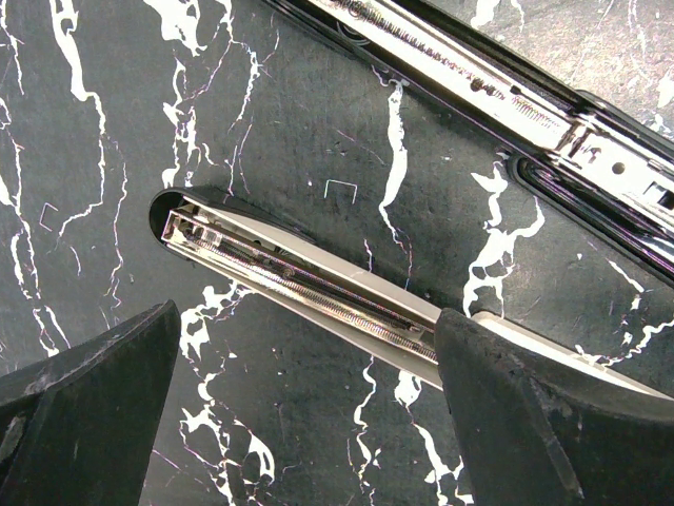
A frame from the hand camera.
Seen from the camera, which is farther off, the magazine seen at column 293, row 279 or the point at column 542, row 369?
The magazine seen at column 293, row 279.
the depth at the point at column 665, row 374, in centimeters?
Approximately 18.5cm.
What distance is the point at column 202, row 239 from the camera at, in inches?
Approximately 7.1in.
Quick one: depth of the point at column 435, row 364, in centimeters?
Approximately 18.2cm.
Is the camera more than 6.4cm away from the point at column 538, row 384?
Yes.
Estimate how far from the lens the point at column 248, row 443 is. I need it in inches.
Approximately 9.2in.
